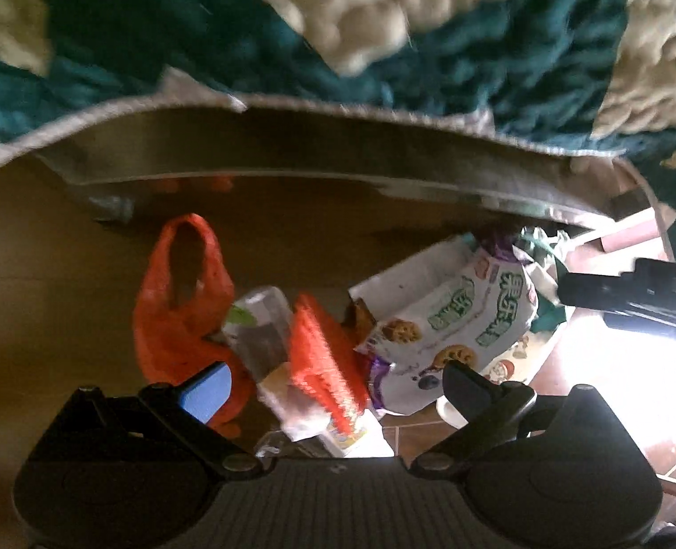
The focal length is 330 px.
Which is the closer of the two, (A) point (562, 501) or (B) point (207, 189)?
(A) point (562, 501)

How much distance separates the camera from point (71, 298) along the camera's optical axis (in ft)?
0.944

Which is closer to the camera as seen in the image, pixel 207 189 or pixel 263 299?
pixel 263 299

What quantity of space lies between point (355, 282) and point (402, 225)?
0.083m

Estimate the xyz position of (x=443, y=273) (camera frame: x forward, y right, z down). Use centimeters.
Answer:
(34.4, 11.3, -0.1)

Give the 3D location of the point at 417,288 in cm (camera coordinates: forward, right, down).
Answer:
(34.0, 8.3, 1.4)

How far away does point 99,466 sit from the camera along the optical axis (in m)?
0.046

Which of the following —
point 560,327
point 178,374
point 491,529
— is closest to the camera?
point 491,529

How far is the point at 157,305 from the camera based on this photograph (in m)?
0.287

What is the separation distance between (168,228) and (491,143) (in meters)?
0.326

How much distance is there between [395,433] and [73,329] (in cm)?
38.0

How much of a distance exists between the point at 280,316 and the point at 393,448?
18.7 cm

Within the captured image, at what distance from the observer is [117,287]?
0.301 m

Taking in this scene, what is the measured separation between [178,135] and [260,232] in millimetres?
140

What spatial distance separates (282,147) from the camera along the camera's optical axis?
23.0 cm

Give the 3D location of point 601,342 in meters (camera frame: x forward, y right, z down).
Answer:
(0.378, 0.402, 0.098)

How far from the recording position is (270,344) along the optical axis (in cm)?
27.8

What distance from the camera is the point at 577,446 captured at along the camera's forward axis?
0.053 meters

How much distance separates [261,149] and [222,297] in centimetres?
15.2

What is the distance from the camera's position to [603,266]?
1.299 ft

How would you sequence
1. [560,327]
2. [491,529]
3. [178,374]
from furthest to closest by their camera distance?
[560,327] > [178,374] > [491,529]

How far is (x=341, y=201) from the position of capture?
353mm

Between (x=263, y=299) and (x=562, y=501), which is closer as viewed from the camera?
(x=562, y=501)
